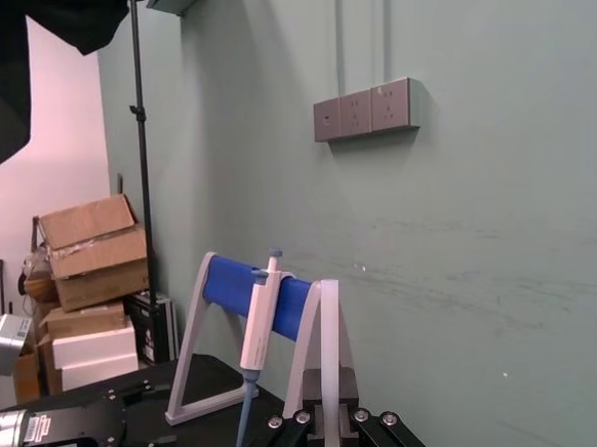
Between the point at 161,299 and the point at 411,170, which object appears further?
the point at 161,299

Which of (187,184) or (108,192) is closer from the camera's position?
(187,184)

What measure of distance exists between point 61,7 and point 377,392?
132.3 centimetres

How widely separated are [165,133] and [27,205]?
1.171m

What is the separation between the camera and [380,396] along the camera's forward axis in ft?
2.893

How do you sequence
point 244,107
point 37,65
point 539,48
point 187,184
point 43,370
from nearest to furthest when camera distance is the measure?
point 539,48
point 244,107
point 187,184
point 43,370
point 37,65

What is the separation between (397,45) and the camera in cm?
78.9

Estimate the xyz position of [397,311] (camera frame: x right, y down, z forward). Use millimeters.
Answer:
(205, 182, 829)

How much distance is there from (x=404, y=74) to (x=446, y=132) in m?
0.151

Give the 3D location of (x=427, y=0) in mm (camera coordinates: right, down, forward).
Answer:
(232, -402, 733)

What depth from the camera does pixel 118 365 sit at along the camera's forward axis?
166.4 cm

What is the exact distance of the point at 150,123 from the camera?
1823 millimetres

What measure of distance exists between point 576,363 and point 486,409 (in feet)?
0.602

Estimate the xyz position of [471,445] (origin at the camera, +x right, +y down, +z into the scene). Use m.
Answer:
(0.318, 0.409, 0.719)

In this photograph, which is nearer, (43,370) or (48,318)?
(48,318)

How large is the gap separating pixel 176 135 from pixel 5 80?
579 mm

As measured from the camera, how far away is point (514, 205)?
636mm

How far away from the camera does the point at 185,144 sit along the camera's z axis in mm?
1561

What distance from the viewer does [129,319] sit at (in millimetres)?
1802

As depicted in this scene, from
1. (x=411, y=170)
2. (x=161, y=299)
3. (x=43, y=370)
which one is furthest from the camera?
(x=43, y=370)

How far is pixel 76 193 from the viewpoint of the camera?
2.405 metres

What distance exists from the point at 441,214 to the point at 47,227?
159.1 centimetres

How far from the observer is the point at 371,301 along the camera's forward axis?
883 millimetres
